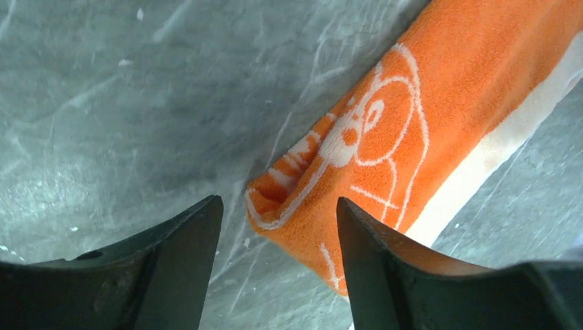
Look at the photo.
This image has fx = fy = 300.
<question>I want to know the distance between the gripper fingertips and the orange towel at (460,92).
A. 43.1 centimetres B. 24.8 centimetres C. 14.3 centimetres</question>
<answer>C.</answer>
